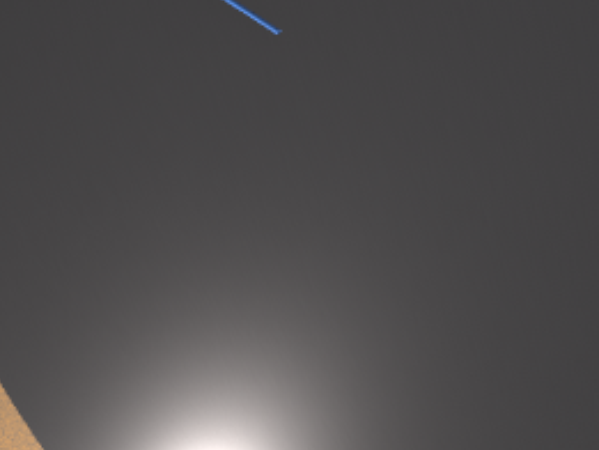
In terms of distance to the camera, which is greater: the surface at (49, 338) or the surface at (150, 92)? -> The surface at (49, 338)
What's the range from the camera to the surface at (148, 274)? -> About 445 millimeters
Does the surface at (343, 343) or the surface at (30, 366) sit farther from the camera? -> The surface at (30, 366)
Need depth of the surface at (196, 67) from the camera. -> About 387 millimeters
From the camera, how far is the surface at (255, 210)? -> About 409 millimeters
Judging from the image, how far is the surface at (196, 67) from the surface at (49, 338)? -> About 280 millimeters
